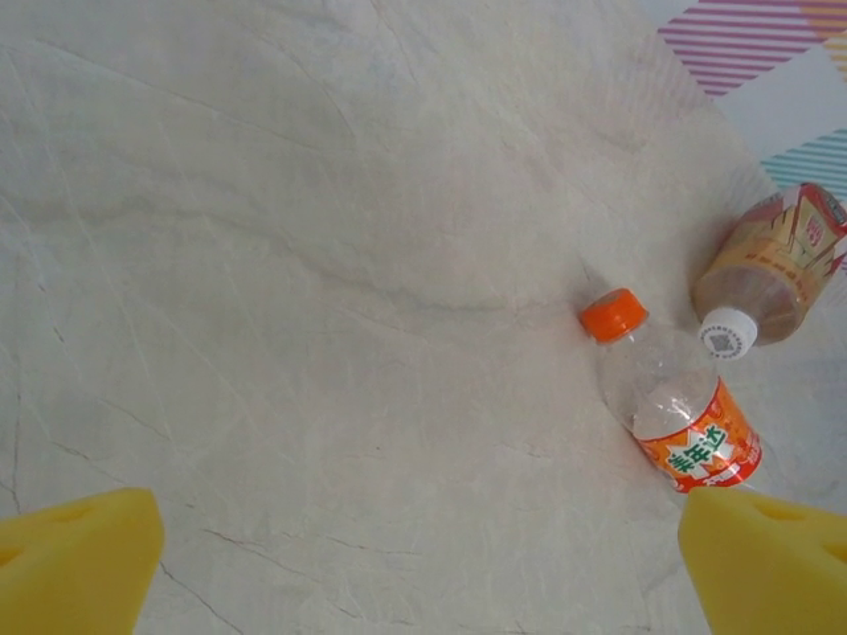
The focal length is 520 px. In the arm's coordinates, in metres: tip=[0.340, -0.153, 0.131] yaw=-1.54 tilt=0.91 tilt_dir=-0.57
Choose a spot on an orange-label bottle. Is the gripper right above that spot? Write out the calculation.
Orange-label bottle: pixel (716, 450)
Spot straight below the gripper: (230, 487)
Offset right in the image ~ 0.225 m
Offset up in the image ~ 0.012 m
Image right, in the arm's axes = (cos(yaw), sin(yaw)) = (cos(-1.54), sin(-1.54)) = (0.031, -1.000)
Image up, in the arm's axes = (-sin(yaw), cos(yaw)) = (1.000, 0.031)
Move = offset right * image right + offset up * image up = 0.225 * (0.031, -1.000) + 0.012 * (1.000, 0.031) = (0.019, -0.225) m
Target = tip + move = (0.340, -0.153) + (0.019, -0.225) = (0.359, -0.378) m
Distance to move = sqrt(0.019**2 + (-0.225)**2) = 0.226 m
Lined up (within 0.02 m)? 0.226 >= 0.02, so no
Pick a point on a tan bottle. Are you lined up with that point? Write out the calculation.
Tan bottle: pixel (784, 250)
Spot straight below the gripper: (230, 487)
Offset right in the image ~ 0.339 m
Offset up in the image ~ 0.145 m
Image right, in the arm's axes = (cos(yaw), sin(yaw)) = (cos(-1.54), sin(-1.54)) = (0.031, -1.000)
Image up, in the arm's axes = (-sin(yaw), cos(yaw)) = (1.000, 0.031)
Move = offset right * image right + offset up * image up = 0.339 * (0.031, -1.000) + 0.145 * (1.000, 0.031) = (0.156, -0.335) m
Target = tip + move = (0.340, -0.153) + (0.156, -0.335) = (0.496, -0.488) m
Distance to move = sqrt(0.156**2 + (-0.335)**2) = 0.370 m
Lined up (within 0.02 m)? 0.370 >= 0.02, so no
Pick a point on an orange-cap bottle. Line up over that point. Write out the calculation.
Orange-cap bottle: pixel (663, 386)
Spot straight below the gripper: (230, 487)
Offset right in the image ~ 0.208 m
Offset up in the image ~ 0.046 m
Image right, in the arm's axes = (cos(yaw), sin(yaw)) = (cos(-1.54), sin(-1.54)) = (0.031, -1.000)
Image up, in the arm's axes = (-sin(yaw), cos(yaw)) = (1.000, 0.031)
Move = offset right * image right + offset up * image up = 0.208 * (0.031, -1.000) + 0.046 * (1.000, 0.031) = (0.052, -0.207) m
Target = tip + move = (0.340, -0.153) + (0.052, -0.207) = (0.392, -0.360) m
Distance to move = sqrt(0.052**2 + (-0.207)**2) = 0.213 m
Lined up before moving (within 0.02 m)? 0.213 >= 0.02, so no
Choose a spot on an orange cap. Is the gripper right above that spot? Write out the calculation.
Orange cap: pixel (616, 314)
Spot straight below the gripper: (230, 487)
Offset right in the image ~ 0.182 m
Offset up in the image ~ 0.082 m
Image right, in the arm's axes = (cos(yaw), sin(yaw)) = (cos(-1.54), sin(-1.54)) = (0.031, -1.000)
Image up, in the arm's axes = (-sin(yaw), cos(yaw)) = (1.000, 0.031)
Move = offset right * image right + offset up * image up = 0.182 * (0.031, -1.000) + 0.082 * (1.000, 0.031) = (0.088, -0.179) m
Target = tip + move = (0.340, -0.153) + (0.088, -0.179) = (0.428, -0.332) m
Distance to move = sqrt(0.088**2 + (-0.179)**2) = 0.199 m
Lined up (within 0.02 m)? 0.199 >= 0.02, so no
